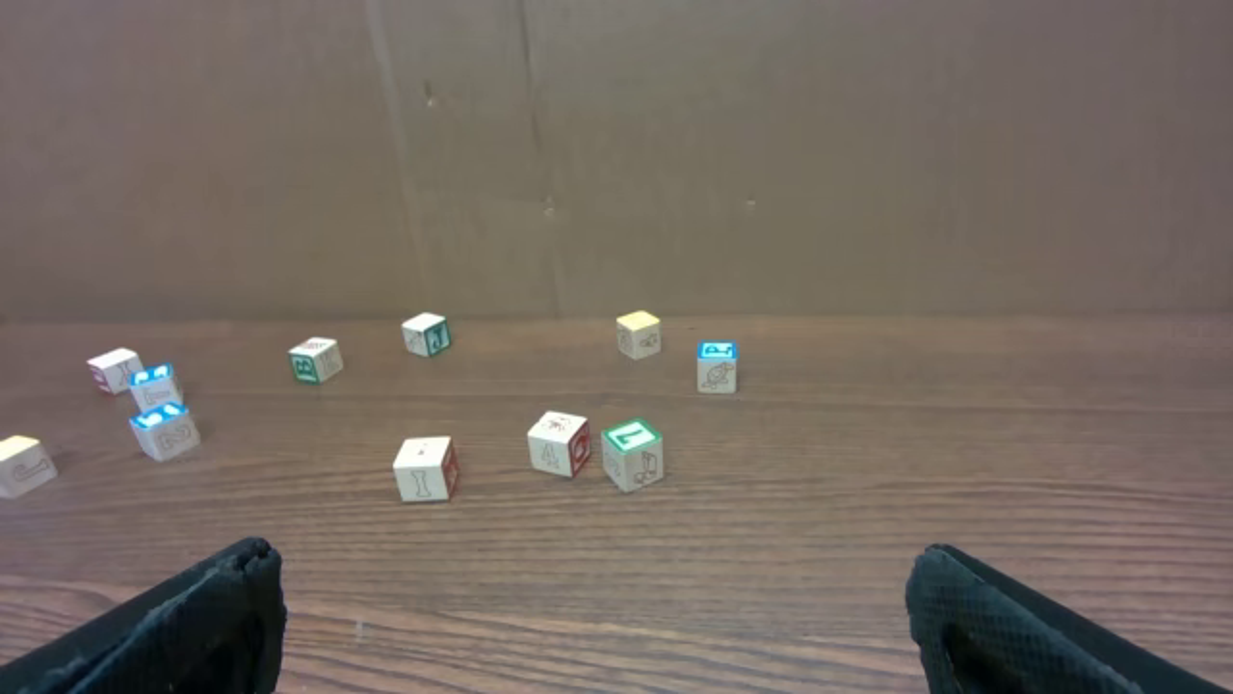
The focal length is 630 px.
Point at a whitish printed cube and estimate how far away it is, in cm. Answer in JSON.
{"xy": [426, 463], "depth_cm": 38.8}
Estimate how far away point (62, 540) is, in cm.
39.3
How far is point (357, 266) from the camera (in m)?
0.679
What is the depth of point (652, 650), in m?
0.291
